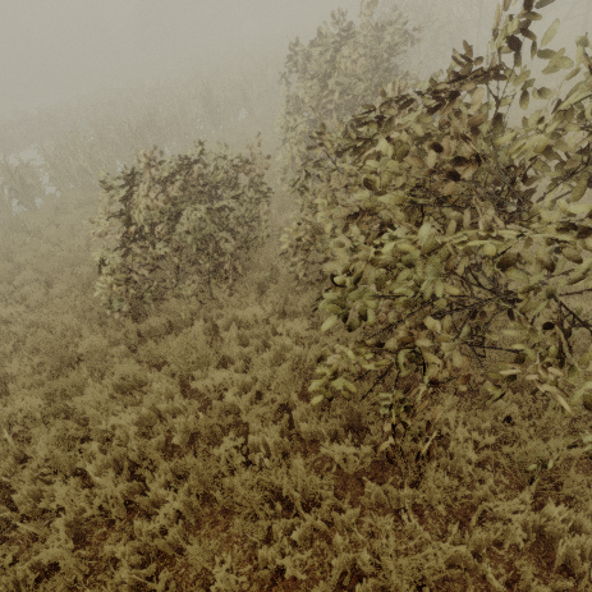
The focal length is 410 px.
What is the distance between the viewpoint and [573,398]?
299 cm

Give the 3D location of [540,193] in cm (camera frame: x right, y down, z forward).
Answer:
(489, -199, 885)

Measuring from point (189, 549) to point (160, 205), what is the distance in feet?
15.9

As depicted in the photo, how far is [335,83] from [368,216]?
5.74 m

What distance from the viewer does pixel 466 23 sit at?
55.2 feet

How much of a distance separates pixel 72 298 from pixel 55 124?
854 inches

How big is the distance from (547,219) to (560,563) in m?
2.93

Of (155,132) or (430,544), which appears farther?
(155,132)

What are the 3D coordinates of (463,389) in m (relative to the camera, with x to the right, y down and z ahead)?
(1.33, 0.76, 3.30)

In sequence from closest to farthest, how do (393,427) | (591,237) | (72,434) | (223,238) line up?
(591,237), (393,427), (72,434), (223,238)

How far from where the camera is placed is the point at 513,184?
370 centimetres

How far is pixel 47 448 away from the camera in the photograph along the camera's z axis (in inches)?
191

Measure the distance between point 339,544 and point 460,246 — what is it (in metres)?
2.90

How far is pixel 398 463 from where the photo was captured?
13.7 feet

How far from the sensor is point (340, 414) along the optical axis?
496 centimetres

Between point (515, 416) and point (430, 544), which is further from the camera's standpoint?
point (515, 416)

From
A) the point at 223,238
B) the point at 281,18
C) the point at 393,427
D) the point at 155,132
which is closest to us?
the point at 393,427

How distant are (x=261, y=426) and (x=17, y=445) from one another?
344 centimetres

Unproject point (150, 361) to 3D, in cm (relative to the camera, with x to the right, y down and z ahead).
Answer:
(-235, 106, 636)

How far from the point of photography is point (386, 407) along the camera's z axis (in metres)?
4.46

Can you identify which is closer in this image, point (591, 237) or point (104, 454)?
point (591, 237)
